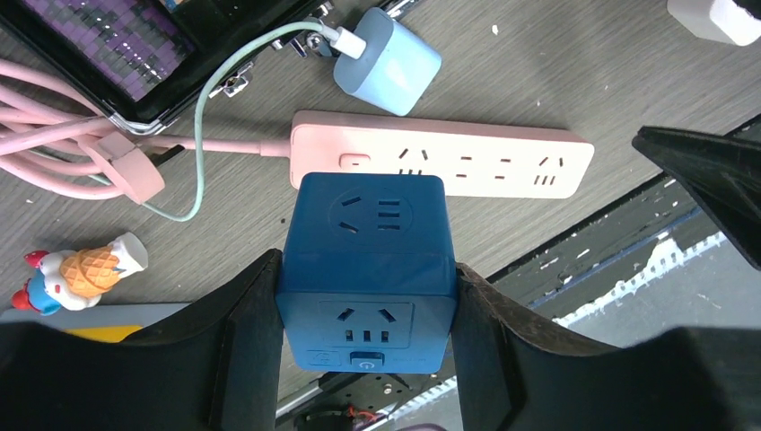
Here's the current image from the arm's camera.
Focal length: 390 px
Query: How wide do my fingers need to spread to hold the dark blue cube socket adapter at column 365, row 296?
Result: Around 0.056 metres
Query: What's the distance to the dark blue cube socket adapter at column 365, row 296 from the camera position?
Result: Around 0.120 metres
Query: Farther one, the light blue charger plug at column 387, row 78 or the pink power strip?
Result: The pink power strip
